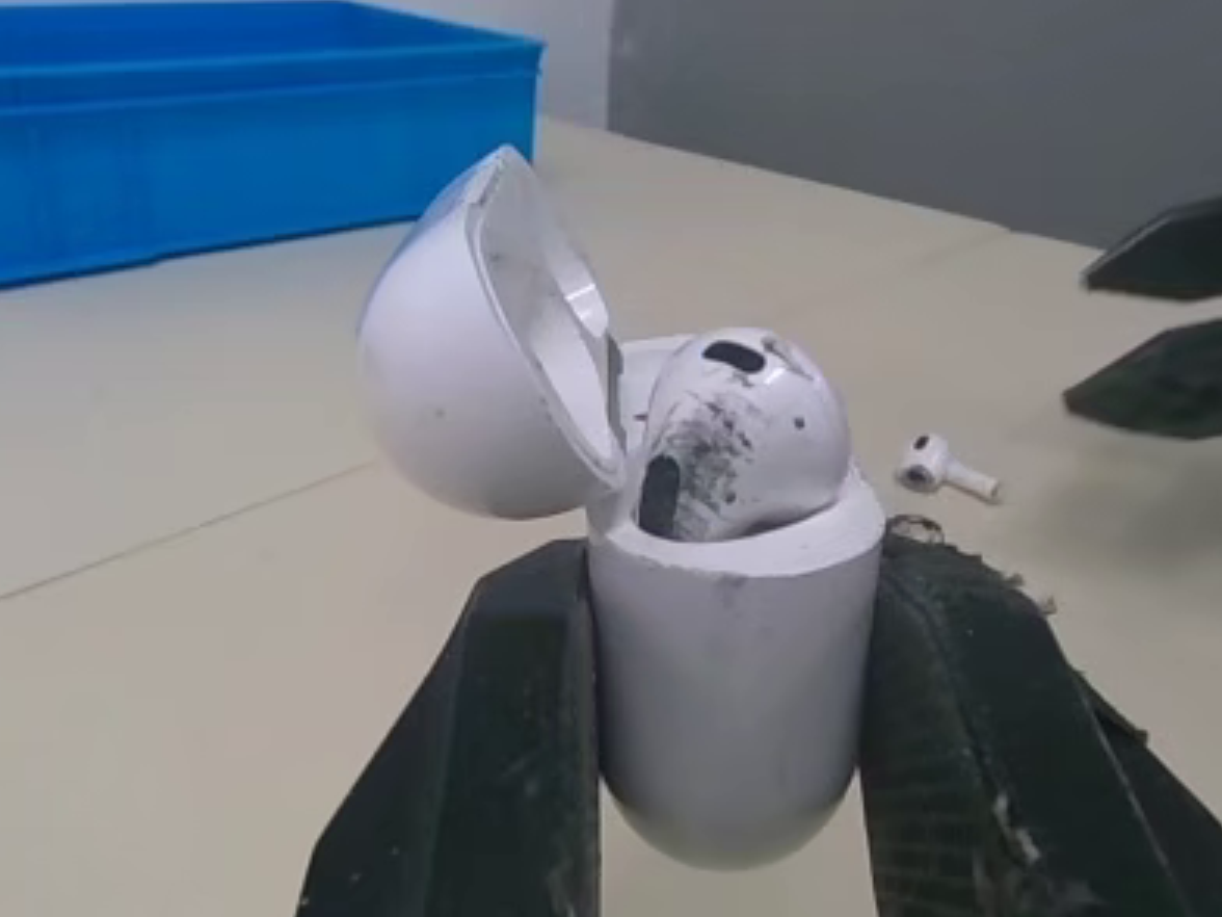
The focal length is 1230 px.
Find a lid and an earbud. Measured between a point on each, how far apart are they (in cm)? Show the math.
Lid: at (487, 354), depth ≈ 7.4 cm
Earbud: at (743, 453), depth ≈ 7.9 cm
Gap across the image ≈ 1.7 cm
Depth gap = 7.9 - 7.4 = 0.5 cm
Straight-line distance = √(gap across the image² + depth gap²) = √(1.7² + 0.5²) = 1.8 cm
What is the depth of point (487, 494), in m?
0.08
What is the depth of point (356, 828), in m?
0.07
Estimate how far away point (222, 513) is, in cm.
33.2
